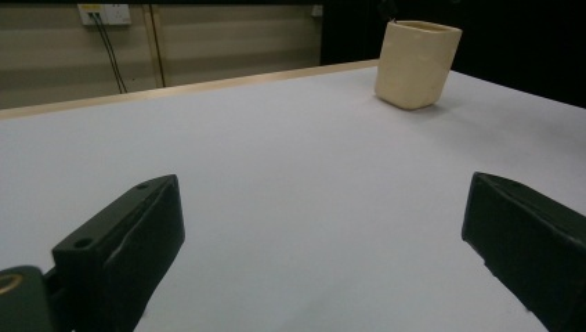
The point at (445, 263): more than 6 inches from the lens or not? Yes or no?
yes

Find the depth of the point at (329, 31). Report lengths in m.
1.389 metres from the camera.

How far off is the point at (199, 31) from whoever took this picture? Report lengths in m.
About 1.440 metres.

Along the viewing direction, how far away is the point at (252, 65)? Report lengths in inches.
66.0 inches from the camera.

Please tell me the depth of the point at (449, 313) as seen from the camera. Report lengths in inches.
The camera is 7.0 inches from the point at (449, 313).

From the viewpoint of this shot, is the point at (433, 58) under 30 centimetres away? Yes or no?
no

